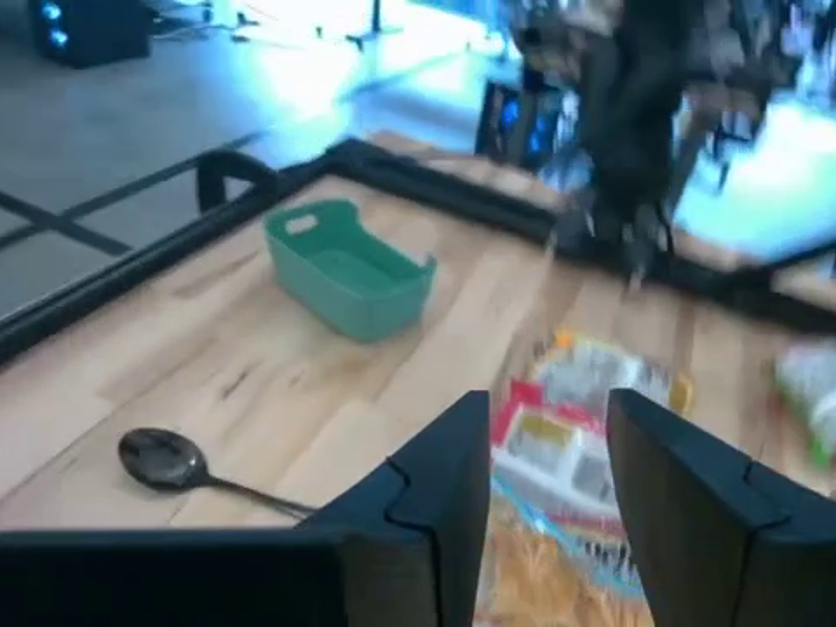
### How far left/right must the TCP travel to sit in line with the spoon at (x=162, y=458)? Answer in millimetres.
left by 226 millimetres

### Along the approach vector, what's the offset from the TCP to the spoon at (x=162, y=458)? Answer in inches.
8.0 inches

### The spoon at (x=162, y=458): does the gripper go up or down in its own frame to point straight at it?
down

